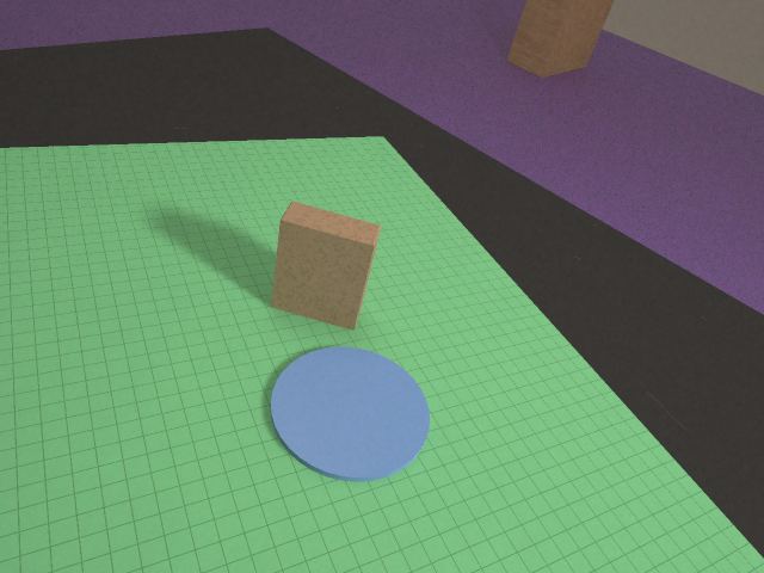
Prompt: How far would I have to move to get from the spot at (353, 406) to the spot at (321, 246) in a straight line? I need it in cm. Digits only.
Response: 10

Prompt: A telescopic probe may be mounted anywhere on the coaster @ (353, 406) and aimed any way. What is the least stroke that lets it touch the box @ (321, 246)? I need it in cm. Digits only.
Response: 2

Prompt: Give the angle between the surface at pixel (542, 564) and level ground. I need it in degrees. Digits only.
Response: 0

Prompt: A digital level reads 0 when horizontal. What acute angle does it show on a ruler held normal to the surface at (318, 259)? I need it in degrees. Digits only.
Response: 0

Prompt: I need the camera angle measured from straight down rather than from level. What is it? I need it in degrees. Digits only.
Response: 51

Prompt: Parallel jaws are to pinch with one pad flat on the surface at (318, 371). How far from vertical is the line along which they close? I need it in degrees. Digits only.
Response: 0

